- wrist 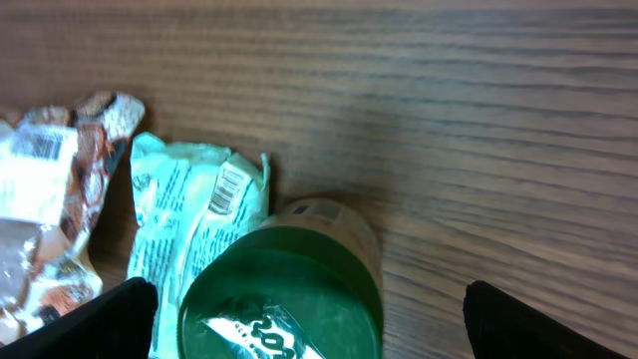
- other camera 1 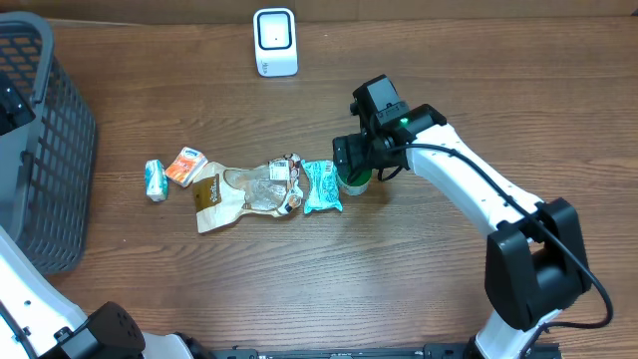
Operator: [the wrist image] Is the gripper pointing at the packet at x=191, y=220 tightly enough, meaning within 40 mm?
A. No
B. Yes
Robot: A.
